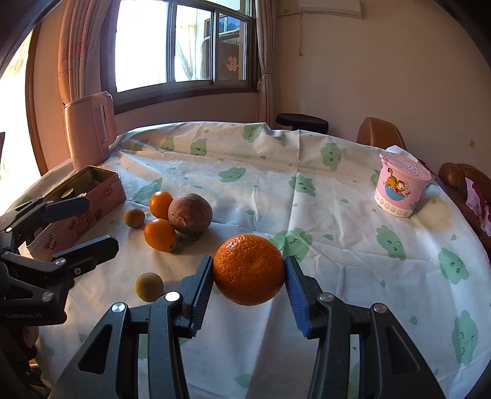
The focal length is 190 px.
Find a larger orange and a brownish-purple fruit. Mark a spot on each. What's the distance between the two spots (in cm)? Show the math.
Larger orange: pixel (248, 263), depth ≈ 10.2 cm
Brownish-purple fruit: pixel (190, 212), depth ≈ 18.3 cm
Difference in the image plane ≈ 6.4 cm
Depth difference = 18.3 − 10.2 = 8.1 cm
Straight-line distance = √(difference in the image plane² + depth difference²) = √(6.4² + 8.1²) = 10.3 cm
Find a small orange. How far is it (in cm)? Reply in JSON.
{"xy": [159, 233], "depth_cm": 17.7}
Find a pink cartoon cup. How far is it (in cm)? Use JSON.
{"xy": [403, 179], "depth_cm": 21.0}
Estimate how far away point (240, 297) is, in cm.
9.9
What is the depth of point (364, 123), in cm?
125.0
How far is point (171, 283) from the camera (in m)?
0.158
